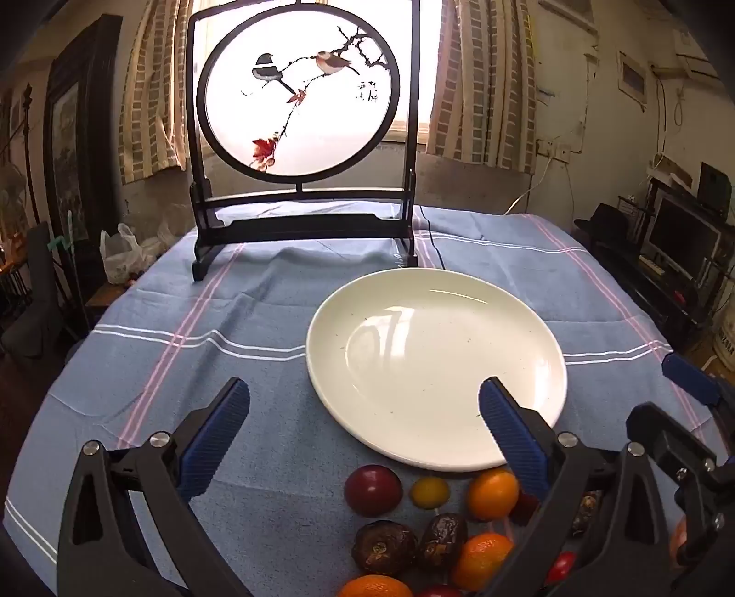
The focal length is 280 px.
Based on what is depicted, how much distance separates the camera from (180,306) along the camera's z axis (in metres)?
0.333

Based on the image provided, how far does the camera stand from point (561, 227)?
3.468 ft

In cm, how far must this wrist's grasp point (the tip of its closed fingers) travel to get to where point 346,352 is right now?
13.4

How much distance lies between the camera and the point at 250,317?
317mm

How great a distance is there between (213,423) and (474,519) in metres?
0.170

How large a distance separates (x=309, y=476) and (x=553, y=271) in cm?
47.6

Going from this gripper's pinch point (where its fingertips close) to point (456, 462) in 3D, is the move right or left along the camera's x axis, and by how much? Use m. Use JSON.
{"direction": "right", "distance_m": 0.056}

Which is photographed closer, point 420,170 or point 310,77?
point 310,77

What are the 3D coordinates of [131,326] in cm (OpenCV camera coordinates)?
(-31.4, 3.3, 28.6)

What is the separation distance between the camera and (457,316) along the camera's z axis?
1.014 feet

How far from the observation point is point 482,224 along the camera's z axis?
58.7 cm

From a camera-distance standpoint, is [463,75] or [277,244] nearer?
[277,244]

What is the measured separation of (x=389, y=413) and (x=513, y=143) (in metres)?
1.020

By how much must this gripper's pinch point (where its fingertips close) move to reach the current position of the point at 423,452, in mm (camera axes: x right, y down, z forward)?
(38, 59, 26)

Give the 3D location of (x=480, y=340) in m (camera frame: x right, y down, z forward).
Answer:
(0.122, 0.041, 0.275)

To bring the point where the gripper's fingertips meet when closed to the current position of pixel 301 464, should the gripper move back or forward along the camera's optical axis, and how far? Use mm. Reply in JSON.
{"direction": "forward", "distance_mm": 44}

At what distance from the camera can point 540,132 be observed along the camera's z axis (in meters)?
0.867

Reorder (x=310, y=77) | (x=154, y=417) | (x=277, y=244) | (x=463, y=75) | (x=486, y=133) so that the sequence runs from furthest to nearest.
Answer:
1. (x=486, y=133)
2. (x=463, y=75)
3. (x=277, y=244)
4. (x=310, y=77)
5. (x=154, y=417)

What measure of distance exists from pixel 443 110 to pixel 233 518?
1.097 meters

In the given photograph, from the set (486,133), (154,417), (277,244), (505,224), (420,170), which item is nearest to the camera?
(154,417)

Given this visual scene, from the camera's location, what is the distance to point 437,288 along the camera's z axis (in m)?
0.338

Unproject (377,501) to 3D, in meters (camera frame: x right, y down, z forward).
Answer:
(0.008, 0.115, 0.133)

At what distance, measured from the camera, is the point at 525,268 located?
0.420 m

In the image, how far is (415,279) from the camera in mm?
341

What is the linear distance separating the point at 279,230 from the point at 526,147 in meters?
0.910

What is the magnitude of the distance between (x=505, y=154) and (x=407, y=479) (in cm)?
103.4

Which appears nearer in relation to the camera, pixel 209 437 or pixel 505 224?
pixel 209 437
